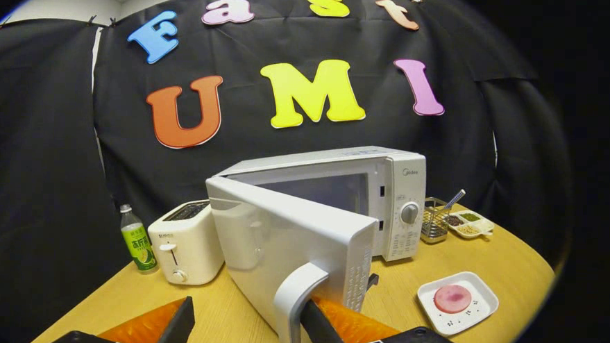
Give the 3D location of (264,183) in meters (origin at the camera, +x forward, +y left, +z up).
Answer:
(0.382, 0.070, -0.024)

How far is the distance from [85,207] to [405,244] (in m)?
0.968

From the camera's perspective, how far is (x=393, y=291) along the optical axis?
1.057 feet

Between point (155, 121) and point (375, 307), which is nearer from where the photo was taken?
point (375, 307)

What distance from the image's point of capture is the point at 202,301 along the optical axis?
30.5 centimetres

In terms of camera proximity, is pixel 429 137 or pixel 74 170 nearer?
pixel 74 170

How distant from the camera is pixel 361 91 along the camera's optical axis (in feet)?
2.555

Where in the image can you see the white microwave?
[397,191]

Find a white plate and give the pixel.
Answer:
[481,299]

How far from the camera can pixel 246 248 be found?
0.813 ft

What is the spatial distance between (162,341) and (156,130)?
80.5 centimetres

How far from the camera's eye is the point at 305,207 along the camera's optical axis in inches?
6.49

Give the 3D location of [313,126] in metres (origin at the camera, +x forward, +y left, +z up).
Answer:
(0.774, -0.034, 0.180)

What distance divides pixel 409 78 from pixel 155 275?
3.751 ft

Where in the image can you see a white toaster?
(184, 245)

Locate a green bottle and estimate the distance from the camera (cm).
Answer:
(136, 241), 36.7 cm

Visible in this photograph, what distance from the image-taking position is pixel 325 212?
153 mm

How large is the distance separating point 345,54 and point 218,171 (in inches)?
28.05

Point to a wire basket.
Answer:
(436, 217)

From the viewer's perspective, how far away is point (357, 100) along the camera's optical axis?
0.781 metres

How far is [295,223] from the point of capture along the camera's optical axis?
0.492ft

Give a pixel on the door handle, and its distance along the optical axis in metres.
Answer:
[291,310], 0.111 metres

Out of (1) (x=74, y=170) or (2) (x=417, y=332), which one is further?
(1) (x=74, y=170)
